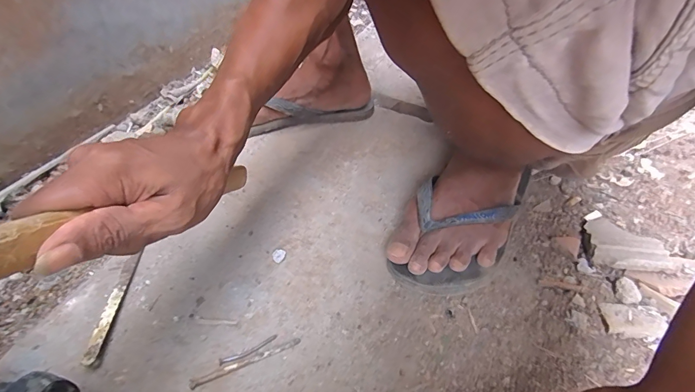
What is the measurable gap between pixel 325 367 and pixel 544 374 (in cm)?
19.3

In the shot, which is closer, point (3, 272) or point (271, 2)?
point (3, 272)

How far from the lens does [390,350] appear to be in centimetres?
33.7

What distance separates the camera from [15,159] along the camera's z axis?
1.464ft

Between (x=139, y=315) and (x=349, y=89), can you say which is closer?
(x=139, y=315)

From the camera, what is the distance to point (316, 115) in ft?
1.847

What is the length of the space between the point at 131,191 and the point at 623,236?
485 millimetres

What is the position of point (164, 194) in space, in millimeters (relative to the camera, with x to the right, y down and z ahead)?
(-109, -1, 220)

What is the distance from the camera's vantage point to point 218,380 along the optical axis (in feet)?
1.012

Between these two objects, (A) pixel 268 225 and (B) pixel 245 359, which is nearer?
(B) pixel 245 359

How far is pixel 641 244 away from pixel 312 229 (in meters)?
0.362

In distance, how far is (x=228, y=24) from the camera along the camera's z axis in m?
0.716

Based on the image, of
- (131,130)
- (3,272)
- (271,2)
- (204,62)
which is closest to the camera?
(3,272)

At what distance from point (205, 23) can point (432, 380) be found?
66.4cm

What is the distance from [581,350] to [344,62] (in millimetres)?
442

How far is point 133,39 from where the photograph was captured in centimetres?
53.9

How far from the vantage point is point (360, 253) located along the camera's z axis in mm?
413

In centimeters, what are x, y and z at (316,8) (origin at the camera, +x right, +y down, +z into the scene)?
(-2.7, -16.3, 32.2)

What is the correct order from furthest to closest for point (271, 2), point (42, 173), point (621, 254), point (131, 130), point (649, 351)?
point (131, 130)
point (42, 173)
point (621, 254)
point (649, 351)
point (271, 2)

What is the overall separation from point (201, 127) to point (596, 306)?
40.1 centimetres

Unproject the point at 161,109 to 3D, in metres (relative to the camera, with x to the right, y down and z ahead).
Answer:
(-0.293, -0.136, 0.582)

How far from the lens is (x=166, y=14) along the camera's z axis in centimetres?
57.7

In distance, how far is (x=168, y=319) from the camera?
13.48 inches
